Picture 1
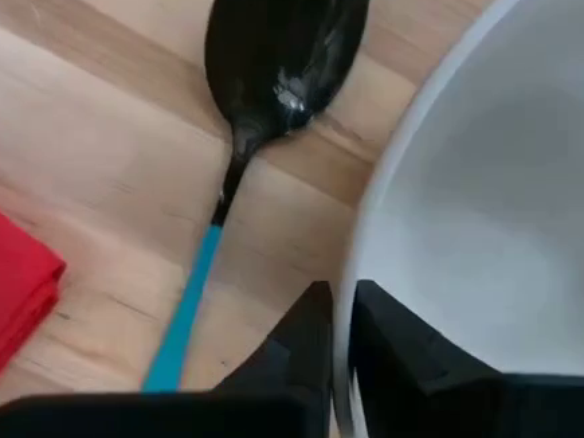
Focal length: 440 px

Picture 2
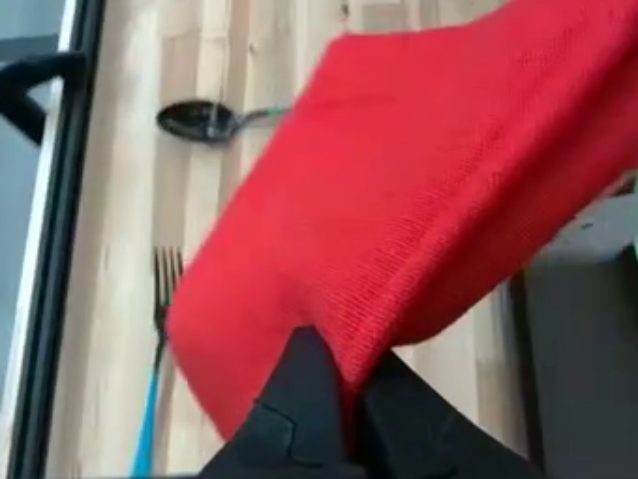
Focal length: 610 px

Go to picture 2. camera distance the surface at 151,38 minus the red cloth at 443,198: 18.2 in
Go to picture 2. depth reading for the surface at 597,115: 3.9 in
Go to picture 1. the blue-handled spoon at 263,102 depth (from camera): 4.8 in
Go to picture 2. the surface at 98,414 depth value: 17.6 in
